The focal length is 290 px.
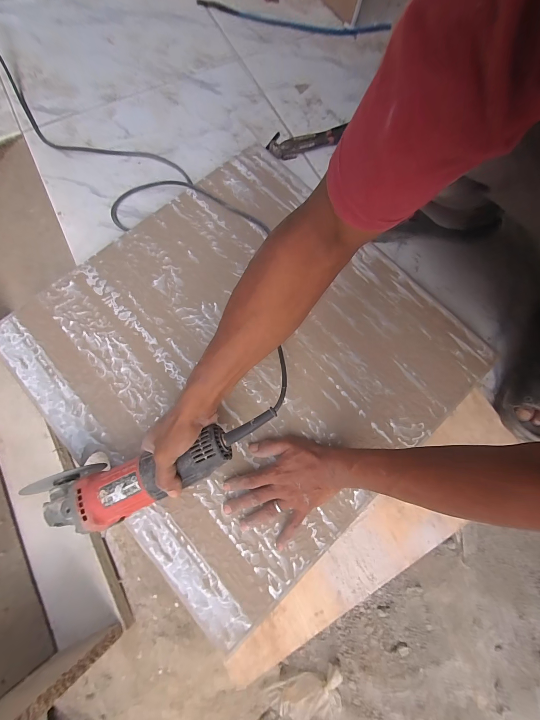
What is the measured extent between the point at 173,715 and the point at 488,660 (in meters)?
0.506

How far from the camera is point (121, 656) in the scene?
0.460m

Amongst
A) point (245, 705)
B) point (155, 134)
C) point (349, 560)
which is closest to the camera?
point (349, 560)

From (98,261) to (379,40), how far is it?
86.4 centimetres

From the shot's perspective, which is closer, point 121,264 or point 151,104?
point 121,264

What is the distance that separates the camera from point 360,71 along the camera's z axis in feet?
2.283

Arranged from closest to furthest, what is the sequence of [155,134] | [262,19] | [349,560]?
[349,560] → [155,134] → [262,19]

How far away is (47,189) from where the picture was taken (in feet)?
1.875

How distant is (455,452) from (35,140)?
0.918 meters

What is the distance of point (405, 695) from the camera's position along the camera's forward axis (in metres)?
0.421

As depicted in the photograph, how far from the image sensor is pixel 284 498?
1.279 ft

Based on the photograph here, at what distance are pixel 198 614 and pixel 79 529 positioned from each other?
19.2cm

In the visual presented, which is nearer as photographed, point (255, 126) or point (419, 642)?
point (419, 642)

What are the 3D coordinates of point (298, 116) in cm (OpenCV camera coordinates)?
(6.2, -53.1, 64.6)

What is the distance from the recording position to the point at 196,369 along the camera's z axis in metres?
0.319

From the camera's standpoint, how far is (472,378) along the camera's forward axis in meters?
0.468

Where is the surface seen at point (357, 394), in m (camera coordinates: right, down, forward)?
(0.138, 0.056, 0.456)

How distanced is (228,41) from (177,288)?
2.194 feet

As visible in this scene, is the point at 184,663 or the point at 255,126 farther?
the point at 255,126

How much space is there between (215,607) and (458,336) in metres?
0.547

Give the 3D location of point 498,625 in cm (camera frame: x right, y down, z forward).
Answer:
(35.3, 41.0, 44.0)

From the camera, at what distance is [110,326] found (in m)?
0.475

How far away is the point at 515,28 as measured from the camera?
0.120 meters
